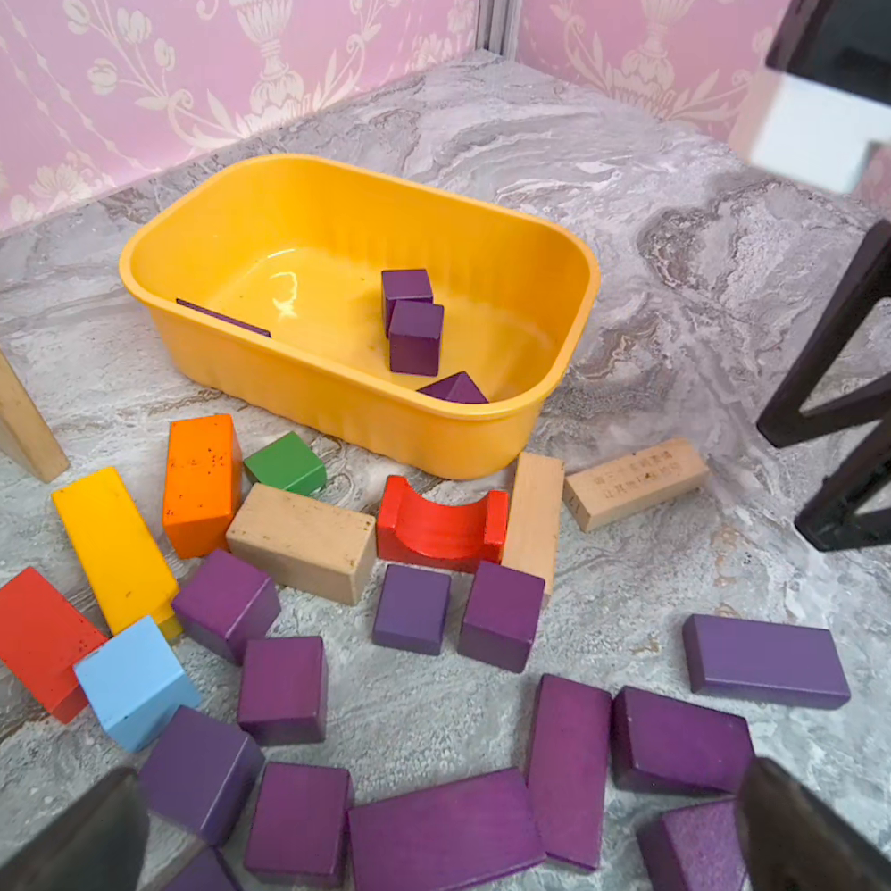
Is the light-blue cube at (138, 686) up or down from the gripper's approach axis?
down
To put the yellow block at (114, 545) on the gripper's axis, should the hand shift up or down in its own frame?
down
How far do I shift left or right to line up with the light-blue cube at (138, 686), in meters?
0.111 meters to the left
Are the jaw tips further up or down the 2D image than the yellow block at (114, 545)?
down
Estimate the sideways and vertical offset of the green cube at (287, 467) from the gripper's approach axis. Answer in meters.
0.079 meters to the left, 0.057 meters down
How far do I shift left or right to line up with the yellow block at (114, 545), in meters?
0.148 meters to the left
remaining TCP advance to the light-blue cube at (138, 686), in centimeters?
9.7 centimeters
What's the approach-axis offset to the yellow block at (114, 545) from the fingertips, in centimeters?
16.0 centimeters
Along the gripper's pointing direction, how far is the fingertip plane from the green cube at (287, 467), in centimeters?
20.4 centimeters
